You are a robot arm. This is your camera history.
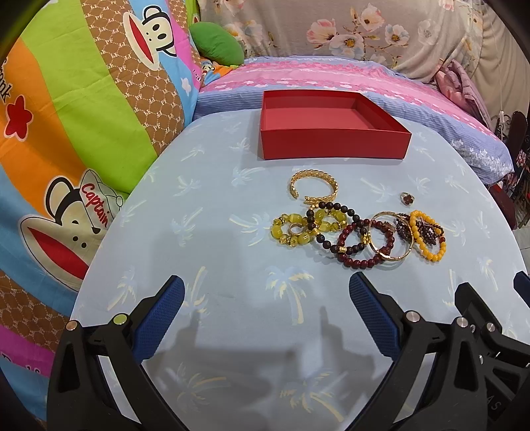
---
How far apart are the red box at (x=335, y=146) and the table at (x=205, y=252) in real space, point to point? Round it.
0.22 m

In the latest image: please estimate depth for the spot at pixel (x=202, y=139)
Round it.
0.37 m

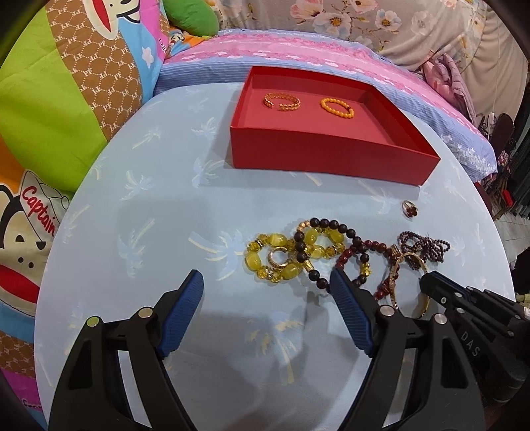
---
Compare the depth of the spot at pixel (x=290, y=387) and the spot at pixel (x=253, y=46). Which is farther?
the spot at pixel (x=253, y=46)

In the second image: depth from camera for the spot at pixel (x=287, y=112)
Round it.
0.28 m

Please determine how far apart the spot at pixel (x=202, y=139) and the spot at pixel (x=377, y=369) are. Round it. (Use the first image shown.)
0.43 m

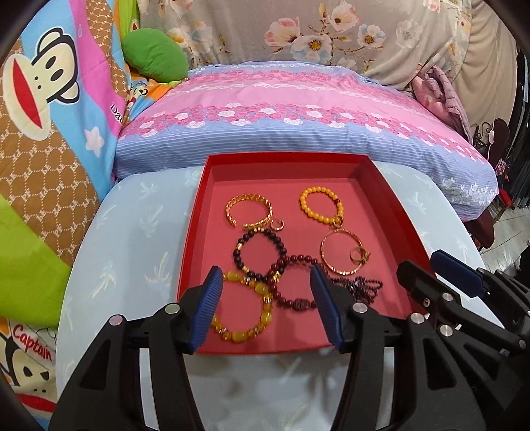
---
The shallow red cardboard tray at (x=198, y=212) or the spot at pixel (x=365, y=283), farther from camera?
the shallow red cardboard tray at (x=198, y=212)

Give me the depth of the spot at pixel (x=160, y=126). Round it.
0.37 m

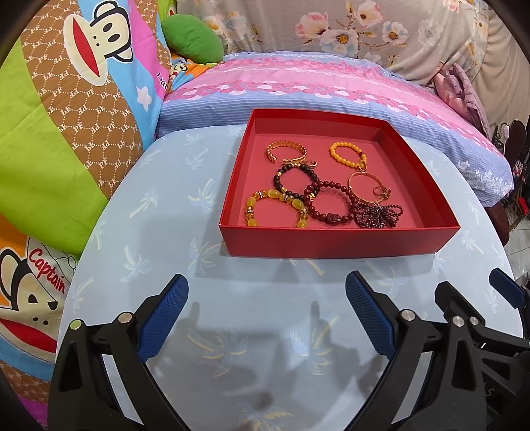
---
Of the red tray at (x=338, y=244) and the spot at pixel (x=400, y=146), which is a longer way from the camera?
the spot at pixel (x=400, y=146)

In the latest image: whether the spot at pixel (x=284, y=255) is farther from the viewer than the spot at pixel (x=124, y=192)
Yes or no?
no

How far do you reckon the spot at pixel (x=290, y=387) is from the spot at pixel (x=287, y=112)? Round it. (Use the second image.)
0.33 m

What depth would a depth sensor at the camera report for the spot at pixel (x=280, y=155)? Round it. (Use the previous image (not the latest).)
0.28 m

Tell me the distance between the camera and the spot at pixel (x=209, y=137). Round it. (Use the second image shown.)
0.24 m

